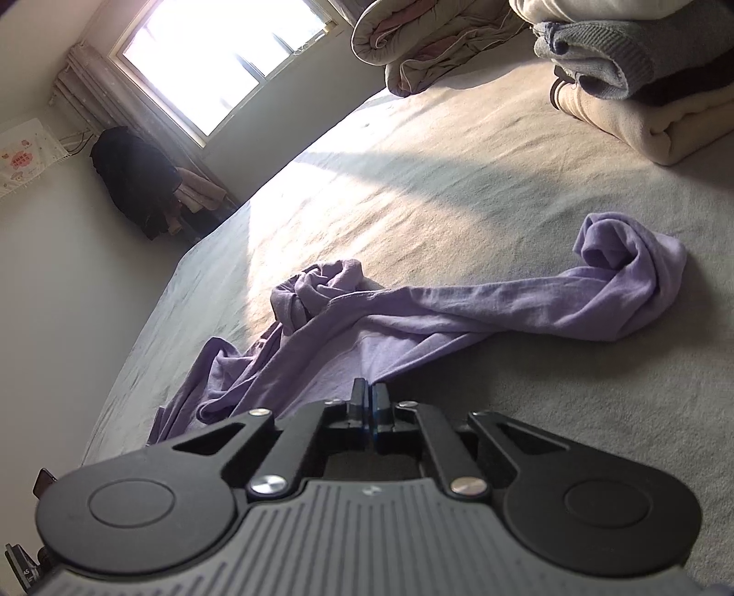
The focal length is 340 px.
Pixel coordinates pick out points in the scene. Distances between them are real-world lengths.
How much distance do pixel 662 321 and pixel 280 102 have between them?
2579mm

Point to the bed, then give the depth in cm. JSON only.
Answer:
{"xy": [505, 184], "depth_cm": 25.5}

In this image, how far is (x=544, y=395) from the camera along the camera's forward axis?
0.442ft

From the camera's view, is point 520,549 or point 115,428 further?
point 115,428

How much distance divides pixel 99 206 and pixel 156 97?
3.208ft

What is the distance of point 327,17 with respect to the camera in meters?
1.691

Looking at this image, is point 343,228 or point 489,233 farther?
point 343,228

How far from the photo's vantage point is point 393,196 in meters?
0.383

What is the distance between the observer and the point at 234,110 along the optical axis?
2124 mm

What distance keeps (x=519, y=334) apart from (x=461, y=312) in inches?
1.39

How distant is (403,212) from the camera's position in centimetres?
34.1

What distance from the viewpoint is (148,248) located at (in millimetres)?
2219

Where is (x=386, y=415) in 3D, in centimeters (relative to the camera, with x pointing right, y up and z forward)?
(0.5, -3.4, 10.1)

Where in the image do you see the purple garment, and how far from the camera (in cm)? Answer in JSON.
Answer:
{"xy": [413, 312], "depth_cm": 18.9}

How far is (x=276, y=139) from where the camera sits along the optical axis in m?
2.255

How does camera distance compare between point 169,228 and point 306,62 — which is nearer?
point 306,62

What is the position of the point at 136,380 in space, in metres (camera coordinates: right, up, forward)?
(-0.663, -0.216, 0.793)

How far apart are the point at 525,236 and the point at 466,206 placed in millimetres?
80

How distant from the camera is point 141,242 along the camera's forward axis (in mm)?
2173
